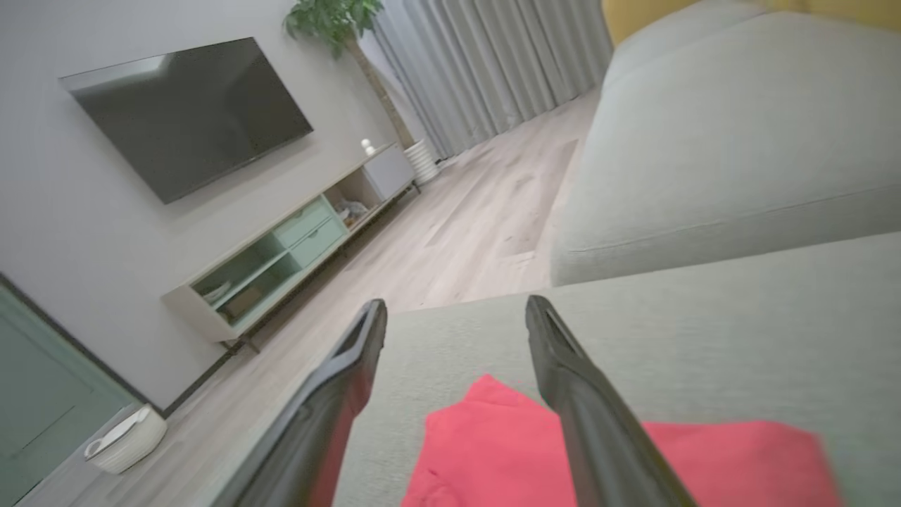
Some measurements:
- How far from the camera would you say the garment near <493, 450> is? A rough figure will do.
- 20 cm
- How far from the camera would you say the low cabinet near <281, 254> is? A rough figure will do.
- 203 cm
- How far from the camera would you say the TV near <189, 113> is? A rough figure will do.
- 193 cm
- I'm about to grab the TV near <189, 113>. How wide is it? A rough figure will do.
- 73 cm
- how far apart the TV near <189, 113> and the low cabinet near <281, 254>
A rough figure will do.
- 95 cm
